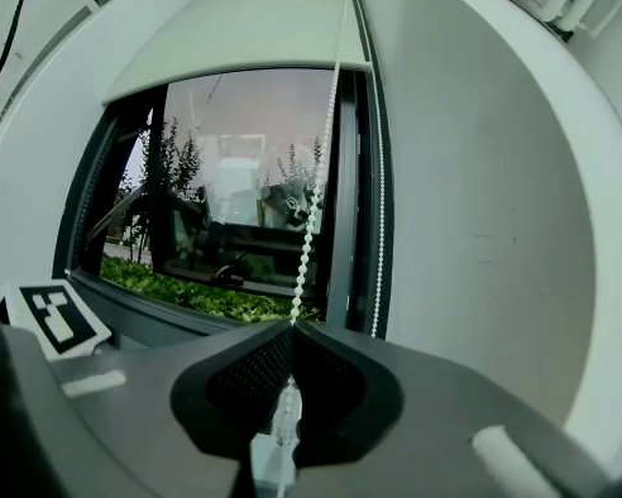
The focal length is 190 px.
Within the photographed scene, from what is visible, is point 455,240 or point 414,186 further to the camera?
point 414,186

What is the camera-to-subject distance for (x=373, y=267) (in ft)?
0.85

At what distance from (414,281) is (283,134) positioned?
519 millimetres

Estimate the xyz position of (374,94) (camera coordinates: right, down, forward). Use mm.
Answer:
(126, -288, 288)

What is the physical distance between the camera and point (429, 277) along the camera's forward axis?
0.17 metres

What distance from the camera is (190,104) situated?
456mm

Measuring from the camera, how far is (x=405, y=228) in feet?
0.76

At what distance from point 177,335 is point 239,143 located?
535 millimetres

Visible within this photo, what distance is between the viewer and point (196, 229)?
59.1 centimetres

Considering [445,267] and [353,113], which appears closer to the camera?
[445,267]

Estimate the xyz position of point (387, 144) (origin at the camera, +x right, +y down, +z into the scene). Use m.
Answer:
(0.128, -0.169, 0.277)

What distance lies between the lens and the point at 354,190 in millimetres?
310

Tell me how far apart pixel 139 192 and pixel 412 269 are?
79.2 cm

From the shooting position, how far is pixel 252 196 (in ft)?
1.87

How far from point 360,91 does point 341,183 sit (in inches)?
9.14

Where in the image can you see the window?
[231,228]

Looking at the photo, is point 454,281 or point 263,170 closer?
point 454,281

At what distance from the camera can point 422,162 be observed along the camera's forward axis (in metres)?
0.19
